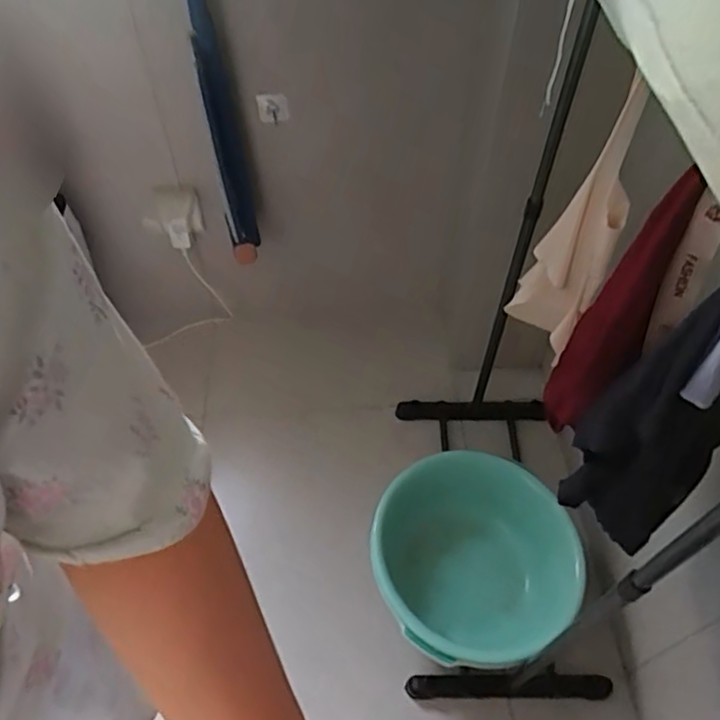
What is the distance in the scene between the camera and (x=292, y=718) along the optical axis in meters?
0.346

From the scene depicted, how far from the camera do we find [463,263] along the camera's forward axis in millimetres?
1398

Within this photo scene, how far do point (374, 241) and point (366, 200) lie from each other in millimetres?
145

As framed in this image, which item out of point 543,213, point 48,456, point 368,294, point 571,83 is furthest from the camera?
point 368,294

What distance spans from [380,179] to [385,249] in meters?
0.238

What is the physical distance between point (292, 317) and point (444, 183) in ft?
2.151

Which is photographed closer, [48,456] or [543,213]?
[48,456]

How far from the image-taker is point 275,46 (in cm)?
107.3

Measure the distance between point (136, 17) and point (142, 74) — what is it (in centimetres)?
10.1

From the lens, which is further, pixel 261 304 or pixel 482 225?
pixel 261 304

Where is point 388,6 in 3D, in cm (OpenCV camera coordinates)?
(3.6, -44.5, 79.8)

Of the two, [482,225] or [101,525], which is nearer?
[101,525]

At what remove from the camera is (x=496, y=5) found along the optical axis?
66.8cm

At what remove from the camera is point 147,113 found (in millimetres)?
1249

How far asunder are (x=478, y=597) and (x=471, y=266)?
0.685 m

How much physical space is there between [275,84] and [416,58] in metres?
0.373

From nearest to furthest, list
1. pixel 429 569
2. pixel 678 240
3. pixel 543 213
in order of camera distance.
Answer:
pixel 678 240
pixel 543 213
pixel 429 569

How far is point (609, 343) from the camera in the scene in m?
0.727

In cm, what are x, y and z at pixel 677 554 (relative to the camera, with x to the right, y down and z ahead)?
(29.1, 17.8, 57.8)

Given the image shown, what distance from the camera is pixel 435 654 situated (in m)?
1.030

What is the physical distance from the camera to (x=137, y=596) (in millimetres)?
336

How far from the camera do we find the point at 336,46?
96.8 centimetres

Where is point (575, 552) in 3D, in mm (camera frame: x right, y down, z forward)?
(408, 364, 1193)
